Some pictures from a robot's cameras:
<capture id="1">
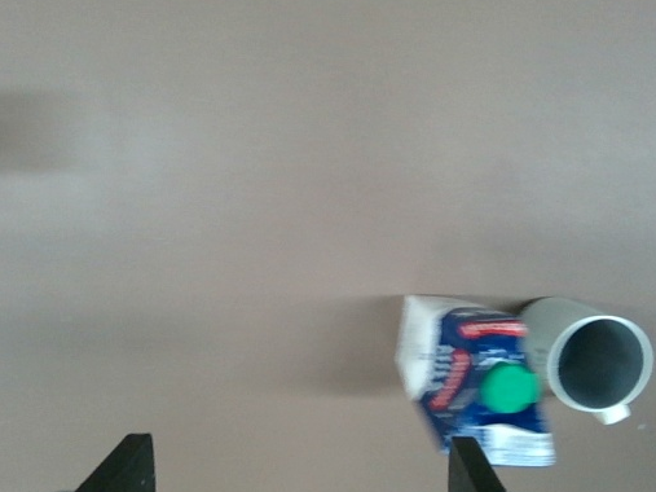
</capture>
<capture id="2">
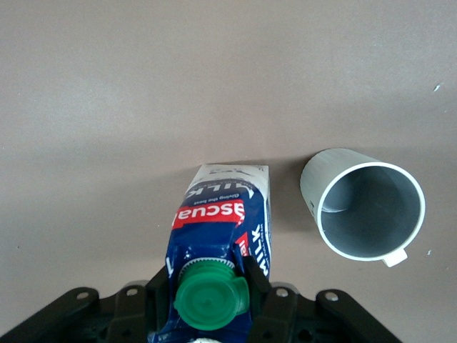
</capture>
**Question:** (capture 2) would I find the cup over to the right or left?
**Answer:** right

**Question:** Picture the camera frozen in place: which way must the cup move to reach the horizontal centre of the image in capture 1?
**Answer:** left

